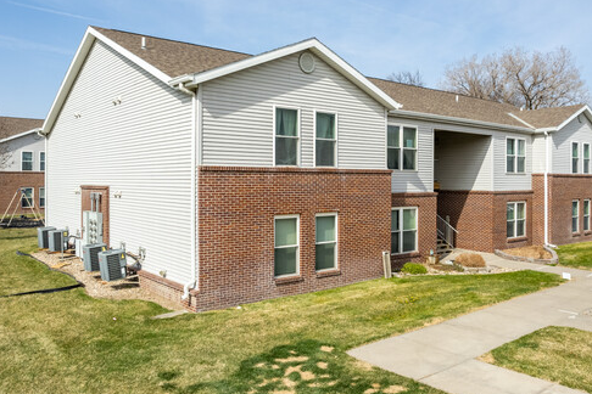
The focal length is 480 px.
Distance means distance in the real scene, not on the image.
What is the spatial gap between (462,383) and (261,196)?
7336 mm

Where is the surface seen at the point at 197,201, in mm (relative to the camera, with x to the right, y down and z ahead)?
(-2444, 97, 12232)

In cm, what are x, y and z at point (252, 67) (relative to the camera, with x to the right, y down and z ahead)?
(-118, -356, 1315)

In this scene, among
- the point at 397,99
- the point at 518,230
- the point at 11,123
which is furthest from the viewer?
the point at 11,123

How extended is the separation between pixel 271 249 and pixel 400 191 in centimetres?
683

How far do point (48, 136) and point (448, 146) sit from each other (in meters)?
19.8

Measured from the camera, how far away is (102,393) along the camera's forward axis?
7.80m

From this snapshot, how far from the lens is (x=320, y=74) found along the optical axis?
14.6 metres

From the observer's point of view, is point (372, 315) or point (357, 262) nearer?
point (372, 315)

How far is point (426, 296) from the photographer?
13.5 metres

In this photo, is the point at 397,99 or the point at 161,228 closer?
the point at 161,228

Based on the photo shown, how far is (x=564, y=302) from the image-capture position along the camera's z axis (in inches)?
496

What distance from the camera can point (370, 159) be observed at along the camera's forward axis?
16112 millimetres

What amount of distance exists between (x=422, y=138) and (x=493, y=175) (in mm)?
5081

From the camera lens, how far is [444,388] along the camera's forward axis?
24.3 feet

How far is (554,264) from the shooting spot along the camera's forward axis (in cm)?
1916

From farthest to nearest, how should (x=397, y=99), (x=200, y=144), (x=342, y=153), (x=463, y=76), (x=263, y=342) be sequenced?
(x=463, y=76) > (x=397, y=99) > (x=342, y=153) > (x=200, y=144) > (x=263, y=342)

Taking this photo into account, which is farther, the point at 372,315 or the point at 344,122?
the point at 344,122

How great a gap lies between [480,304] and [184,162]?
28.1 feet

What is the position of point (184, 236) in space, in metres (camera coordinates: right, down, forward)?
(-2.90, 1.03, 12.84)

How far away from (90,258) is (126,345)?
274 inches

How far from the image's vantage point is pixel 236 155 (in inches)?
508

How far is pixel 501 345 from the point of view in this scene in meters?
9.20
